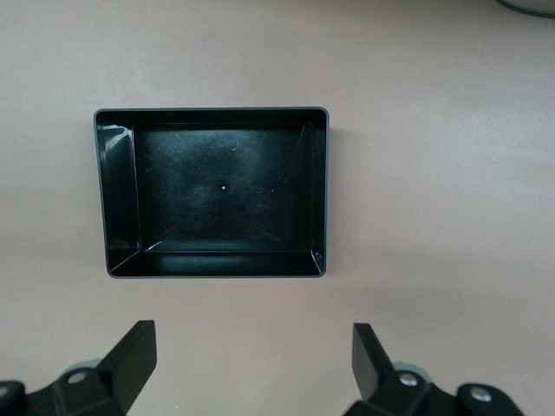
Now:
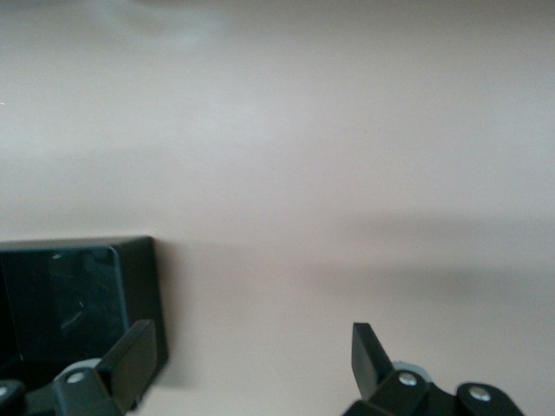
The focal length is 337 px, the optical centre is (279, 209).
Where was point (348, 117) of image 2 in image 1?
[147, 54]
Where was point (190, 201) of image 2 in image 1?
[0, 107]
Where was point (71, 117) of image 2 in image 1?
out of view
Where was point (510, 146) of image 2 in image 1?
[268, 99]
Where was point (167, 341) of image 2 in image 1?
out of view
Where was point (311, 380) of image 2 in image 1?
[102, 279]
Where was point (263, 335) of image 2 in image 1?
[62, 238]
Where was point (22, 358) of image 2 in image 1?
out of view
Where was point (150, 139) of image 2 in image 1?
out of view
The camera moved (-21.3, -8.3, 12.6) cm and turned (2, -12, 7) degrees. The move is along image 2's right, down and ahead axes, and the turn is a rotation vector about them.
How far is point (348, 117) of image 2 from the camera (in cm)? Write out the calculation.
Match in image 1: (147, 54)
Lens distortion: small
Corrected for the turn = (147, 54) rotated by (-2, 12, -7) degrees = (209, 89)
Shift in x = 209 - 348 = -139 px
Pixels from centre = 209 - 279 = -70 px
Depth = (focal length · move right - pixels from centre · move ahead) / shift = (337 · (-21.3) - (-70) · 12.6) / (-139) = (-7178.1 - (-882)) / (-139) = -6296.1 / (-139) = 45.3 cm
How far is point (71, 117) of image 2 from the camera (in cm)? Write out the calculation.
Match in image 1: out of view, so can't triangulate
Depth by eye ≈ 52.7 cm
